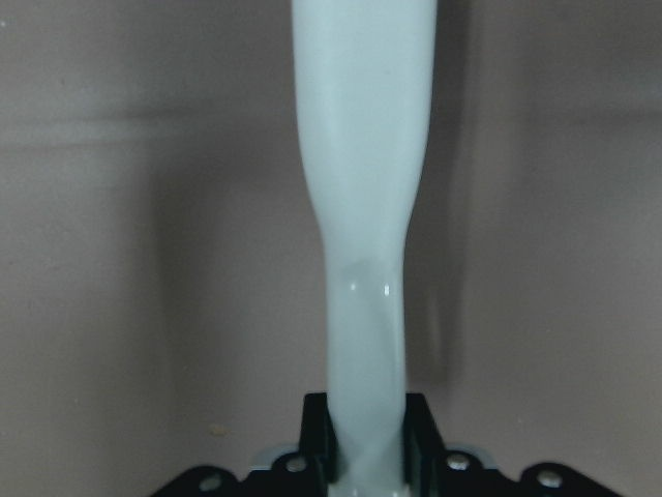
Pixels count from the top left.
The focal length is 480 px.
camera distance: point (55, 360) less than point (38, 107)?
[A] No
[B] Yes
[A]
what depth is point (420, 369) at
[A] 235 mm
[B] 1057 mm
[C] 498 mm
[A]
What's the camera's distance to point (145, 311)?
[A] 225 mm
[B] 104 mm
[A]
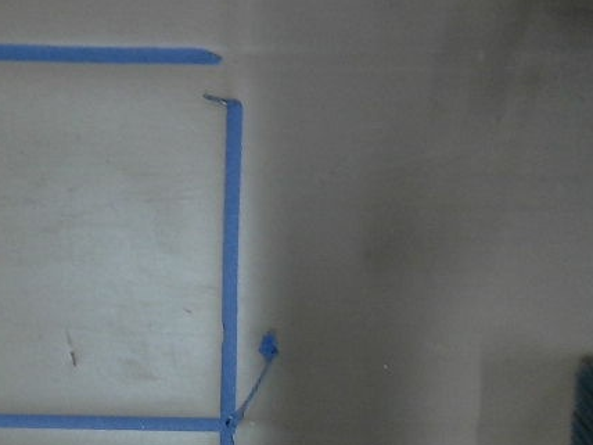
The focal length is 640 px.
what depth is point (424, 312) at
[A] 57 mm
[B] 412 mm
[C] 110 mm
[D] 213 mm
[B]
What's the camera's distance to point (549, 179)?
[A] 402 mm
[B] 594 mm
[A]
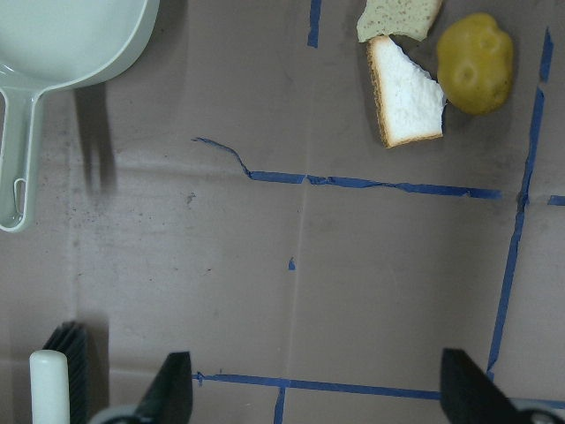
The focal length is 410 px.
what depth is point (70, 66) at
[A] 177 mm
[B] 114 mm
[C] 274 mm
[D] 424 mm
[D]
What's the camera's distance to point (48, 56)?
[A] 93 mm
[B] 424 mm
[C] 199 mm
[B]
